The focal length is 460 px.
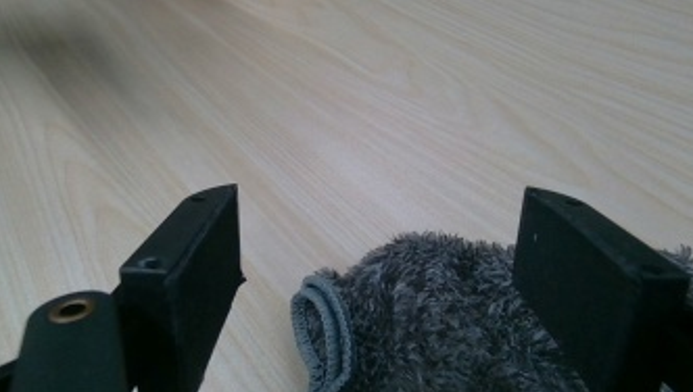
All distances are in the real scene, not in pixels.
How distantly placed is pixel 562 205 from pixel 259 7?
28.5cm

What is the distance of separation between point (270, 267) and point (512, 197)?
0.349 feet

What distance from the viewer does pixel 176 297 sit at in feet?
0.217

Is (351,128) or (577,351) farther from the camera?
(351,128)

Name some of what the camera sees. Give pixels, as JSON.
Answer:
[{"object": "towel", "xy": [456, 349]}]

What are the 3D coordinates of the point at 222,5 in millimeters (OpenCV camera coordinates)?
(-91, -140, 324)

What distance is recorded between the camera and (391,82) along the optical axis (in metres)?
0.253

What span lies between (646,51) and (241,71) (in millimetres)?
232

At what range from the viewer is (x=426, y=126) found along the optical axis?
0.749 ft

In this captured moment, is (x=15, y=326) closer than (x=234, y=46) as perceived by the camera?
Yes

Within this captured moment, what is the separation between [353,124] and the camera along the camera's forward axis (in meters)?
0.232

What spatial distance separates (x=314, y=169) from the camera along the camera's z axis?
0.214m

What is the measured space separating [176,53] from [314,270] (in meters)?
0.188

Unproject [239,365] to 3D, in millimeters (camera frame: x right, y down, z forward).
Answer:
(-37, 59, 158)

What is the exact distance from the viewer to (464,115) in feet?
0.760

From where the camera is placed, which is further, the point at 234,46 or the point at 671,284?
the point at 234,46

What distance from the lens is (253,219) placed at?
0.197m

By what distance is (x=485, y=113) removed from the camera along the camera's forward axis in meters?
0.231
